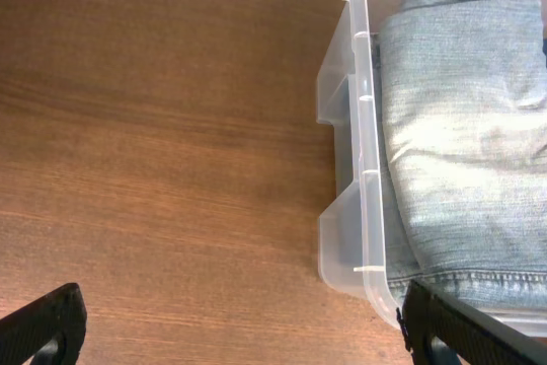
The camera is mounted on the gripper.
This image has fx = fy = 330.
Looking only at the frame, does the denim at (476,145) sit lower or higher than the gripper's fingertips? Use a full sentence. In the frame, the denim at (476,145) appears higher than the gripper's fingertips.
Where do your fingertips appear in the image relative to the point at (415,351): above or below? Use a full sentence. In the image, the fingertips are above the point at (415,351).
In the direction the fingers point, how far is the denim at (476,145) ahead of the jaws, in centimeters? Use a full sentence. Along the tool axis, the denim at (476,145) sits beyond the tool tip by 16.0 cm.
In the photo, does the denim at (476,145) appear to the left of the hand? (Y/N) N
